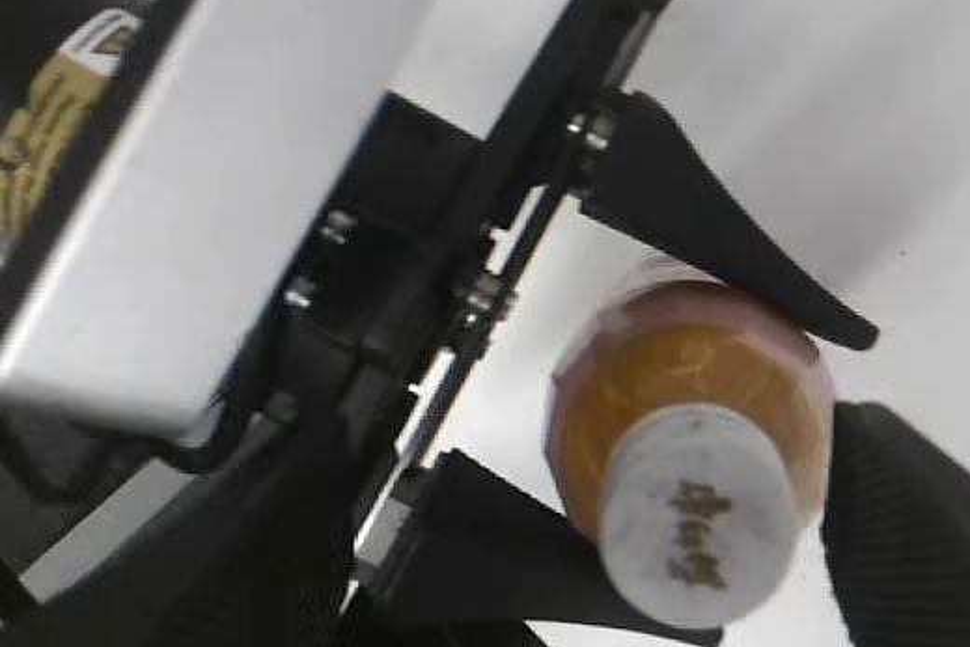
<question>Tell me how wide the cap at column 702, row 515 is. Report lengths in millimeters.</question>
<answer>Around 29 mm across.</answer>
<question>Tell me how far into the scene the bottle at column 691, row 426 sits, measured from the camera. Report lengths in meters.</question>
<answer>Looks like 0.140 m.</answer>
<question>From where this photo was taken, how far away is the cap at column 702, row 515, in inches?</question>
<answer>Its depth is about 5.3 in.</answer>
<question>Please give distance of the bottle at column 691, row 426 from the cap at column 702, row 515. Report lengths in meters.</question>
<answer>About 0.014 m apart.</answer>
